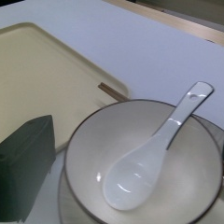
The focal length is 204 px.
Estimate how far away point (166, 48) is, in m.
0.40
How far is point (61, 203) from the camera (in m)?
0.17
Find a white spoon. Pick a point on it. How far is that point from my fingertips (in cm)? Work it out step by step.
Where the fingertips would meet: pixel (136, 123), depth ≈ 11.2 cm
White spoon: pixel (156, 149), depth ≈ 17.7 cm
Forward = object depth - fingertip depth = 17.7 - 11.2 = 6.5 cm
Right of the fingertips ≈ 2.3 cm
Down from the fingertips ≈ 2.7 cm
Total distance = sqrt(forward^2 + right^2 + down^2) = sqrt(6.5^2 + 2.3^2 + 2.7^2) = 7.4 cm
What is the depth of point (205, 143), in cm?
15.9
